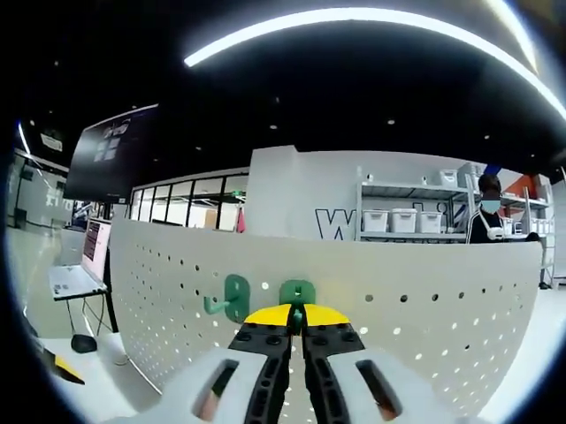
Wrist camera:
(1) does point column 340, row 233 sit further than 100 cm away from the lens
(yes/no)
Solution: yes
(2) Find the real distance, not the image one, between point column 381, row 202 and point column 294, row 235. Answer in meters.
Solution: 1.30 m
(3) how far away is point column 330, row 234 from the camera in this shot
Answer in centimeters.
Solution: 255 cm
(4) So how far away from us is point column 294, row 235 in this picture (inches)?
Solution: 105 in
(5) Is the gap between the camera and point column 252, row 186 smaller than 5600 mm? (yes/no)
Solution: yes
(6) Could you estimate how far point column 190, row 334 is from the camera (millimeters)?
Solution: 156 mm
